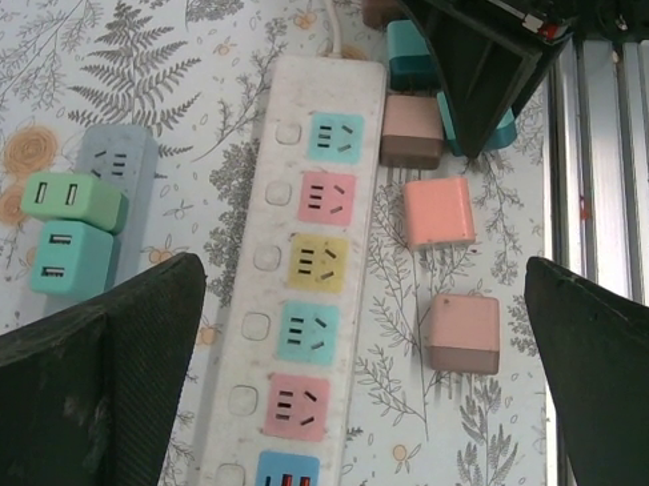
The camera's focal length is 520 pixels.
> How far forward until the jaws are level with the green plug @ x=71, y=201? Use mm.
About 104 millimeters.
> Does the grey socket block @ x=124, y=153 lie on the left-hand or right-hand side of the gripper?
Left.
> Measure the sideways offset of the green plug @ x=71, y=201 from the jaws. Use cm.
Left by 16.3 centimeters.
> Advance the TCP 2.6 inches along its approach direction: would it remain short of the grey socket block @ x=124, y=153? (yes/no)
Yes.
